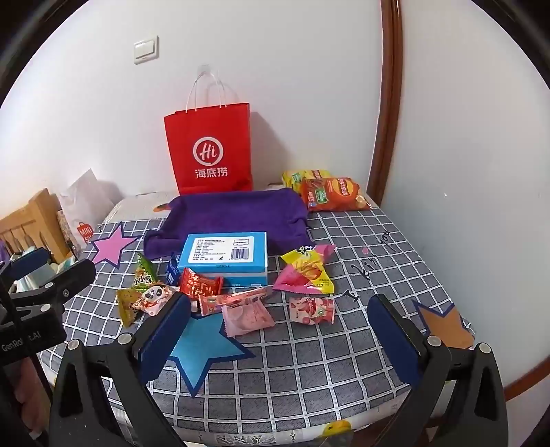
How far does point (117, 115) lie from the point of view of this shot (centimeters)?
46.7
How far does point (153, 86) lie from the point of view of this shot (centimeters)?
44.7
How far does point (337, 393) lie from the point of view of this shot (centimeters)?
21.9
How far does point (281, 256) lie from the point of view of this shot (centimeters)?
39.8
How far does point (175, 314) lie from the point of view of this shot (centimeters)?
8.4
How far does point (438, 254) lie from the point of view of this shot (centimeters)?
49.2
